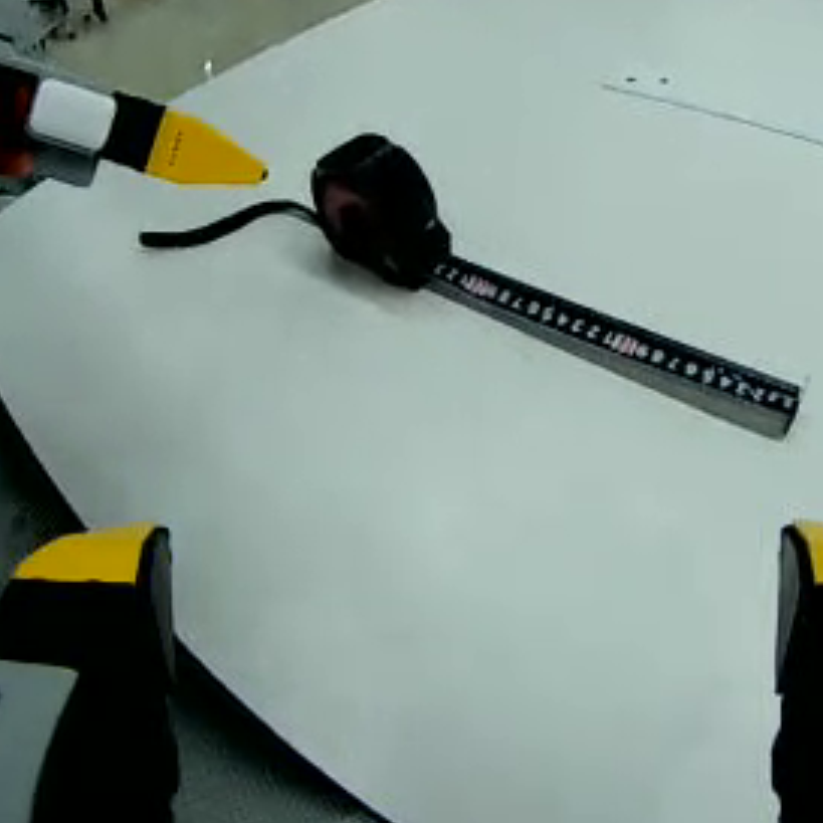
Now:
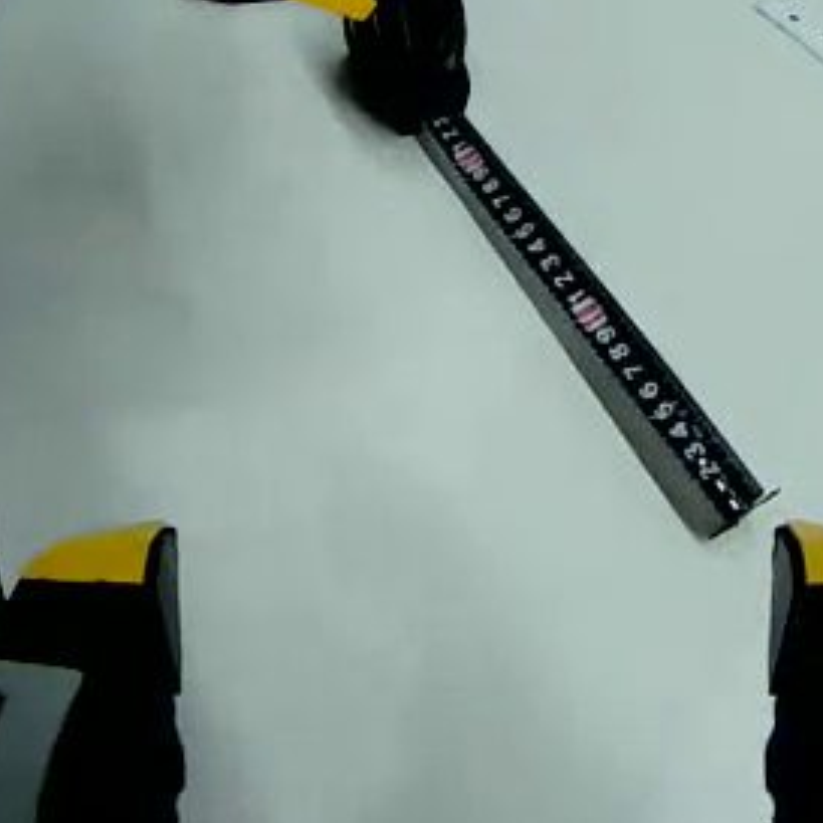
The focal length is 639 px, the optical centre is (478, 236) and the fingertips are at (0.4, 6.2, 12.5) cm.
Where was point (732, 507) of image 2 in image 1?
[788, 406]
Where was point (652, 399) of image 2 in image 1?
[697, 373]
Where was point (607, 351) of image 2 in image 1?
[649, 360]
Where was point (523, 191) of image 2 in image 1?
[530, 288]
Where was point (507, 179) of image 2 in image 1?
[515, 285]
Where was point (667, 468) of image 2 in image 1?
[729, 407]
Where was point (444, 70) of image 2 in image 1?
[426, 230]
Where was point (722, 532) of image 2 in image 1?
[787, 428]
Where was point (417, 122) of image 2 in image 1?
[422, 275]
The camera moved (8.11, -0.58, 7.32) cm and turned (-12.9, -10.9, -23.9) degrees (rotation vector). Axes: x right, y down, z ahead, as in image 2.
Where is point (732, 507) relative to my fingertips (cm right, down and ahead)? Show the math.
Match in image 1: (788, 406)
Lens distortion: significant, but it mostly cancels in the depth
Without the rotation = (788, 406) rotated by (12.9, 10.9, 23.9) degrees = (853, 412)
Parallax in x = 853 - 732 = 121 px
Pixels from centre = 853 - 478 = 375 px
Depth = (focal length * move right - pixels from centre * move ahead) / parallax = (639 * 8.11 - 375 * 7.32) / 121 = (5182.29 - 2745) / 121 = 2437.29 / 121 = 20.1 cm
Right of the camera ~ 9.1 cm
Down from the camera ~ 9.8 cm
Offset = (right, down, depth) - fingertips = (9.1, 9.8, 20.1) - (0.4, 6.2, 12.5) = (8.7, 3.6, 7.6) cm
Between the fingers? no
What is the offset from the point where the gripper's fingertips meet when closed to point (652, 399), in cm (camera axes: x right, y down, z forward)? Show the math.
Match in image 1: (697, 373)
Lens distortion: small
Without the rotation = (697, 373) rotated by (12.9, 10.9, 23.9) degrees = (779, 341)
Parallax in x = 779 - 652 = 127 px
Pixels from centre = 779 - 478 = 301 px
Depth = (focal length * move right - pixels from centre * move ahead) / parallax = (639 * 8.11 - 301 * 7.32) / 127 = (5182.29 - 2203.32) / 127 = 2978.97 / 127 = 23.5 cm
Right of the camera ~ 6.7 cm
Down from the camera ~ 6.3 cm
Offset = (right, down, depth) - fingertips = (6.7, 6.3, 23.5) - (0.4, 6.2, 12.5) = (6.3, 0.1, 11.0) cm
Between the fingers? no
